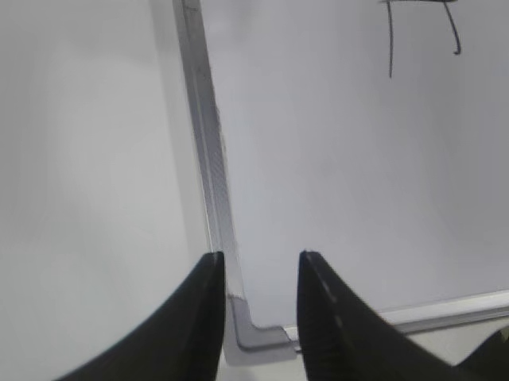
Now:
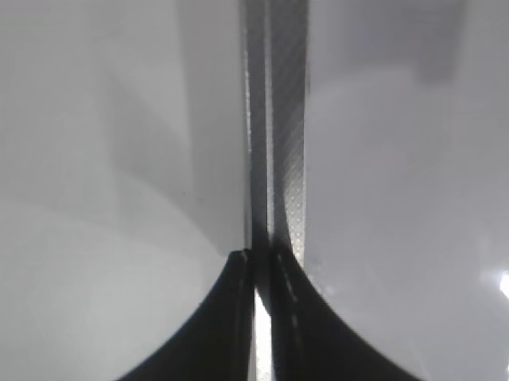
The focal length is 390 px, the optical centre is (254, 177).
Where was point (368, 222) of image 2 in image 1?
out of view
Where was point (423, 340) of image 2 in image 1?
[269, 17]
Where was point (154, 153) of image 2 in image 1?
out of view
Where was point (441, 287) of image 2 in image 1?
out of view
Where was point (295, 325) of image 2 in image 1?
on the gripper
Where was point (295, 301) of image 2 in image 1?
on the gripper
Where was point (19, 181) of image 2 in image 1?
out of view
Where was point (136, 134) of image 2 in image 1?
out of view
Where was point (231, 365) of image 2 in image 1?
on the gripper
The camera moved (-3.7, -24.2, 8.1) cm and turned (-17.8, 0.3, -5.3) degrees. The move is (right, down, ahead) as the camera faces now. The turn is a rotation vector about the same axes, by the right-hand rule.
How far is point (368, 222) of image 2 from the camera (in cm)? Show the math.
In image 1: out of view, so can't triangulate
Depth by eye ~ 12.0 cm
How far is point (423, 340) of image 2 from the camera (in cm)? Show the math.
In image 1: (269, 17)
Lens distortion: small
Without the rotation = (269, 17) rotated by (17.8, -0.3, 5.3) degrees = (294, -149)
Shift in y = -149 - 340 = -489 px
Pixels from centre = -149 - 177 = -326 px
Depth = (focal length * move down - pixels from centre * move ahead) / shift = (390 * (-24.2) - (-326) * 8.1) / (-489) = (-9438 - (-2640.6)) / (-489) = -6797.4 / (-489) = 13.9 cm
